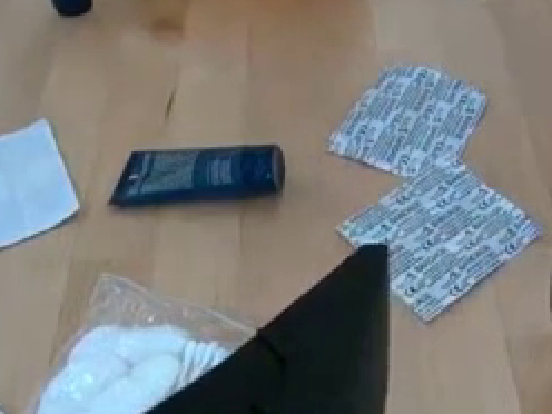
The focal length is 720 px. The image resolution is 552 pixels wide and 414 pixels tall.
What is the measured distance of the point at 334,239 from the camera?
42.4 centimetres

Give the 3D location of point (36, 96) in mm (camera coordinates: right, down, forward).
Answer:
(-161, -77, 532)

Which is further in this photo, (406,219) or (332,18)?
(332,18)

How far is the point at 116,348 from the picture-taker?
0.376 metres

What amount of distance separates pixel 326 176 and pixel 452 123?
3.70 inches

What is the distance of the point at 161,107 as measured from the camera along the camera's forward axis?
511 mm

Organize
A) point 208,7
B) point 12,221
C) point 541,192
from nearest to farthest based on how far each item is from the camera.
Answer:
point 541,192 → point 12,221 → point 208,7

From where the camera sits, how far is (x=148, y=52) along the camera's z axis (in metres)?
0.550

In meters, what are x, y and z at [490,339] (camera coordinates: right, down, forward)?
(0.113, 0.070, 0.371)

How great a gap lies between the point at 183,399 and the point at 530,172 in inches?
16.02

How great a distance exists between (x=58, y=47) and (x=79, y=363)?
27.8cm

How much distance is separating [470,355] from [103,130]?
0.926ft

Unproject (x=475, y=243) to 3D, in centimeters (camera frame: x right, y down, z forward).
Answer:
(11.5, 2.1, 40.7)

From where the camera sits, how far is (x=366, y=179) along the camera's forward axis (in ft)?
1.470

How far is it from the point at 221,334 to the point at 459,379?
0.414ft

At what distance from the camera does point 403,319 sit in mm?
386

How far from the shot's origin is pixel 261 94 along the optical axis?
507 millimetres

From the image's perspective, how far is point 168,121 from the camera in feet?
1.648

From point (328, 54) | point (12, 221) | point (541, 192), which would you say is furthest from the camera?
point (328, 54)

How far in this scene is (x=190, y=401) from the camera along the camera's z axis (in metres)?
0.064

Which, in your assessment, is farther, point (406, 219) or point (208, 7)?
point (208, 7)

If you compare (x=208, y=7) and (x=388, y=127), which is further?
(x=208, y=7)
